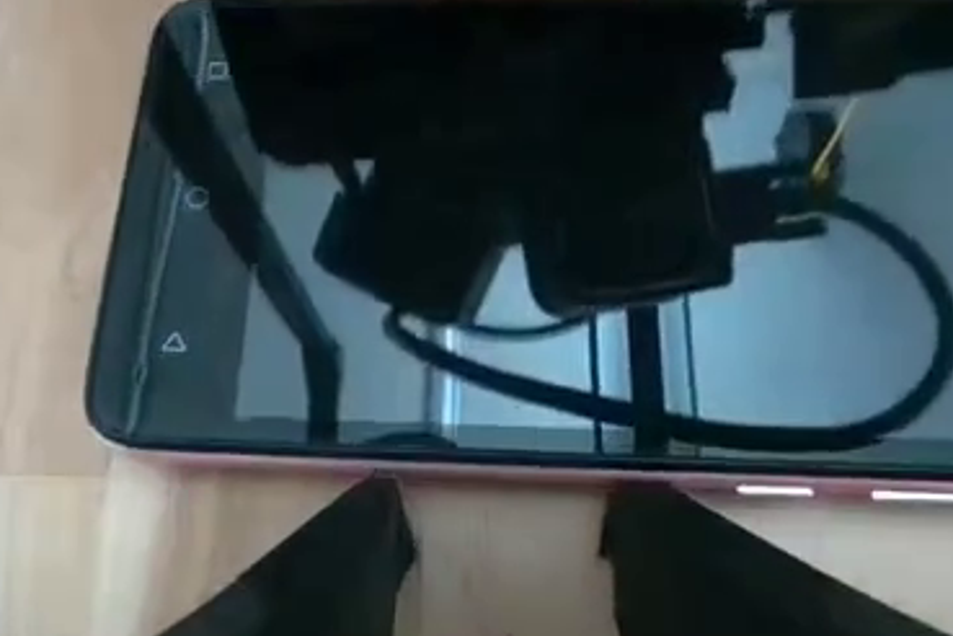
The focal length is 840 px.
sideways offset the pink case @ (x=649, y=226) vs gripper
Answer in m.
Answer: Right 0.019m.
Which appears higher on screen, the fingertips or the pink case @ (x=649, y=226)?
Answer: The pink case @ (x=649, y=226).
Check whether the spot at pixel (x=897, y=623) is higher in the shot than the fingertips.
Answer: No.
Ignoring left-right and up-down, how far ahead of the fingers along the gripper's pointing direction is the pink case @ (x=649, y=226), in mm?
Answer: Around 12mm.
